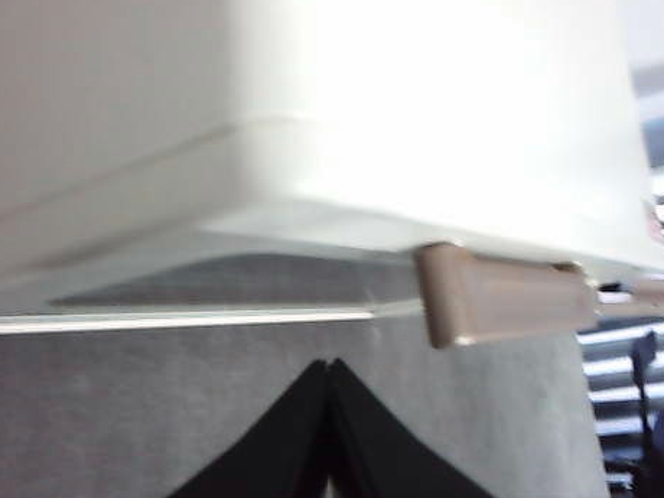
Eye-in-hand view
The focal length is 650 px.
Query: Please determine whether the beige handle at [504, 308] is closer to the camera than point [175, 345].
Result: yes
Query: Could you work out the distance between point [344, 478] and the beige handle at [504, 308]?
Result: 10.3 centimeters
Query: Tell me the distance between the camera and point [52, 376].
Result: 28.1 centimeters
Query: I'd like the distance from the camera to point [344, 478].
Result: 10.3 centimeters
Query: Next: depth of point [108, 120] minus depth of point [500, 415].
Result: -54.2 centimeters
